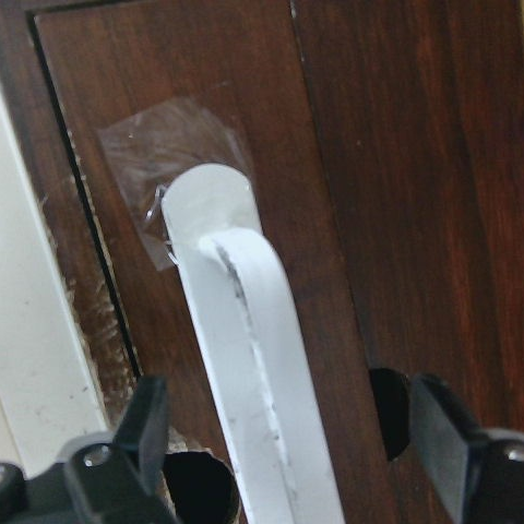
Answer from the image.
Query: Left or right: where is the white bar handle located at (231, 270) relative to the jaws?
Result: Should be left.
